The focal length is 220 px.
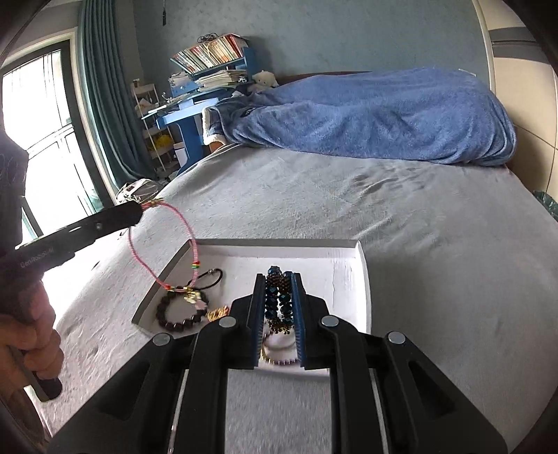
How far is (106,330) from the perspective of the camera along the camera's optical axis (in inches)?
9.92

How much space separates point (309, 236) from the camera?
0.38m

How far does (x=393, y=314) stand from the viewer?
224 millimetres

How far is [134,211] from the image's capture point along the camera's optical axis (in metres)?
0.14

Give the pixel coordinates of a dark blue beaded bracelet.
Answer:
(276, 297)

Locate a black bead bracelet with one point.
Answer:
[181, 313]

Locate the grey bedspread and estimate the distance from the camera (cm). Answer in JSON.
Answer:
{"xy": [419, 227], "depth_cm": 34.2}

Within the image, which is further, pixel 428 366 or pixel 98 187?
pixel 98 187

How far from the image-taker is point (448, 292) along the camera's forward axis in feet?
0.72

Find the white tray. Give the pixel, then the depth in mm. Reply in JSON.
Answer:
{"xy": [361, 279], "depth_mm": 249}

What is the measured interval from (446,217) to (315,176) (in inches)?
14.35

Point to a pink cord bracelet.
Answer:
(176, 244)

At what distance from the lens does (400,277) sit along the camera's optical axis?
267 millimetres

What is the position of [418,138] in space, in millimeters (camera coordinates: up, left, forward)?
(324, -509, 597)

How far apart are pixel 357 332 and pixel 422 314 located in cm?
22.1

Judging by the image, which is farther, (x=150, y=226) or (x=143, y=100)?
(x=143, y=100)

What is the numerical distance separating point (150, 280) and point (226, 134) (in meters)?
0.75

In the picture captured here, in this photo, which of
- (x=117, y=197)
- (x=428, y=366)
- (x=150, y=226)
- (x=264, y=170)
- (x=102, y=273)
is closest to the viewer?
(x=428, y=366)

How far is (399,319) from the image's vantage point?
0.22m

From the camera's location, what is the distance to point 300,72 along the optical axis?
1269 millimetres

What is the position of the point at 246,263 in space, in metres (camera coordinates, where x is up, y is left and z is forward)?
(-0.056, 0.048, 0.343)

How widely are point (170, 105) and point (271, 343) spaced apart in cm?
159.1
